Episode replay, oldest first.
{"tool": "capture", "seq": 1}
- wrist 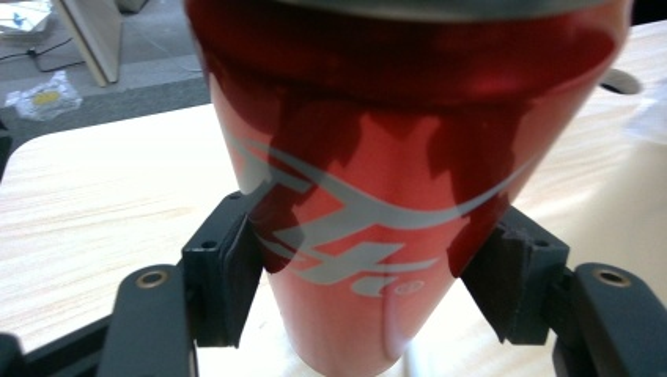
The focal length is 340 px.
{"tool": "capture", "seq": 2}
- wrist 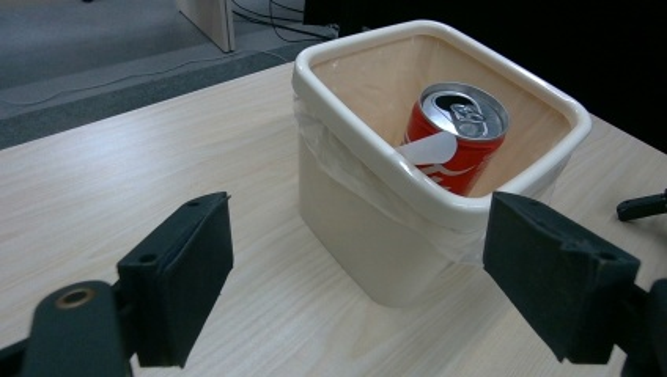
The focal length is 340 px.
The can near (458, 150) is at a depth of 19 cm.
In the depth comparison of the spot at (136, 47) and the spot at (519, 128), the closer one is the spot at (519, 128).
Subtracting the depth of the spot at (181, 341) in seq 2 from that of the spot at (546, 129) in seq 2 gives 18 cm.
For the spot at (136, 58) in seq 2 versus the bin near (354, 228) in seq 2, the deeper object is the spot at (136, 58) in seq 2.
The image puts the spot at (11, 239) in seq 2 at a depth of 27 cm.
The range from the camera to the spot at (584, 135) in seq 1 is 30 cm.
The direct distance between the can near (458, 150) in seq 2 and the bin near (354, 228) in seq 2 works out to 9 cm.
